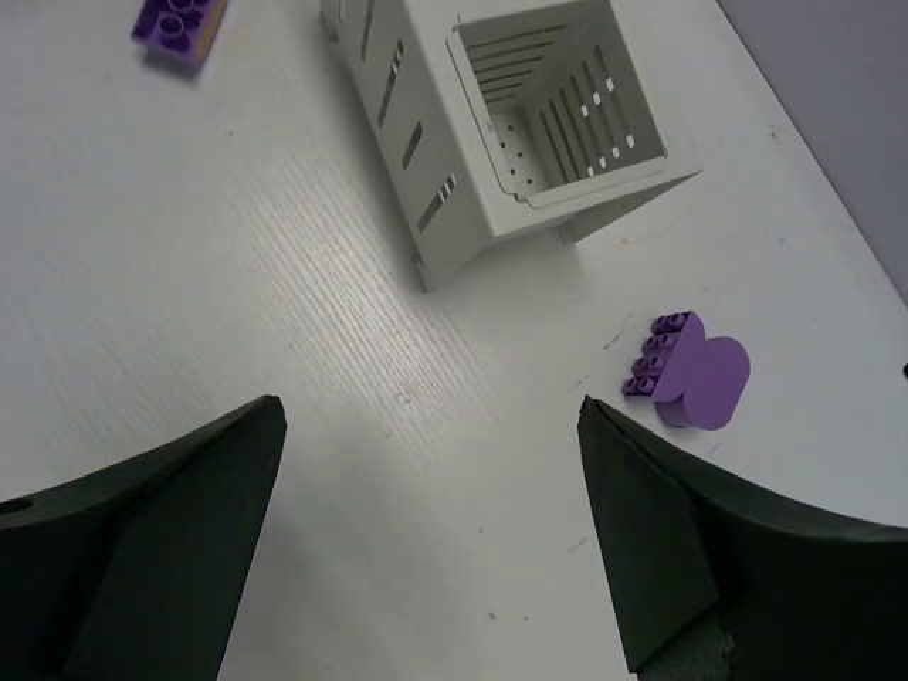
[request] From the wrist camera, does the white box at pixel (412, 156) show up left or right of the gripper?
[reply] Left
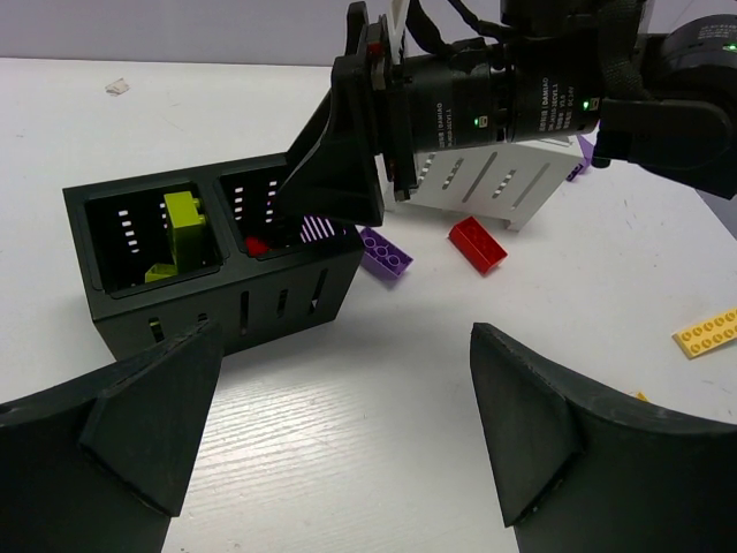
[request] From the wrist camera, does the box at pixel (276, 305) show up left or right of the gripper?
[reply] Left
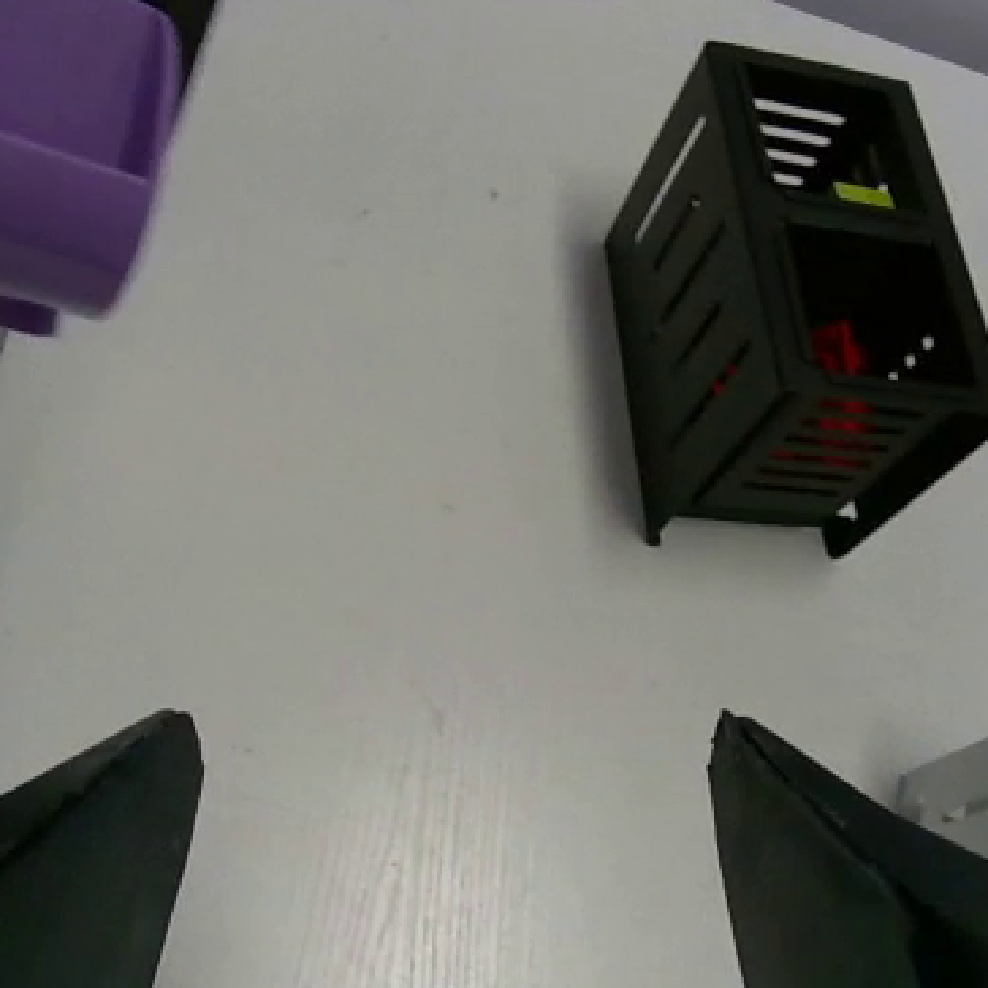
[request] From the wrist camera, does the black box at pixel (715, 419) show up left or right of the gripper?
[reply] Right
